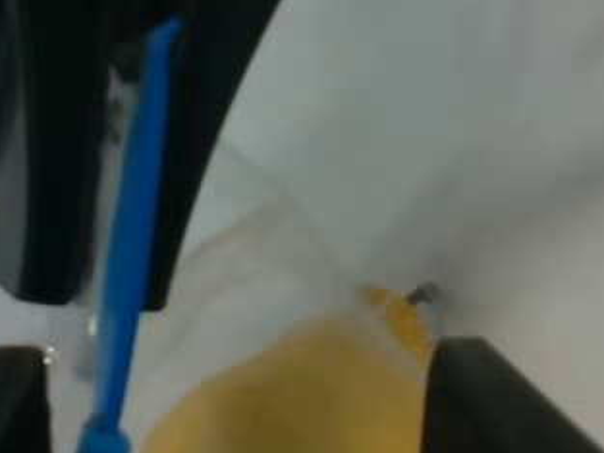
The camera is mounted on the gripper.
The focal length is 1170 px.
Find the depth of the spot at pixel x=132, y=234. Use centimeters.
Close to 14 centimeters.
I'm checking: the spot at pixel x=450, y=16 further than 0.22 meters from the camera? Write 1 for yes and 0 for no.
1
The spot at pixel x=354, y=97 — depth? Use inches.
Close to 18 inches.
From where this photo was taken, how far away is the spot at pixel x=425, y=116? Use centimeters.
Roughly 39 centimeters from the viewpoint.
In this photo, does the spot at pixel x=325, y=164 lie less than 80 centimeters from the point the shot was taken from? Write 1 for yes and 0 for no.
1
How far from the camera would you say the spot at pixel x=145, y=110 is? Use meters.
The depth is 0.14 meters.
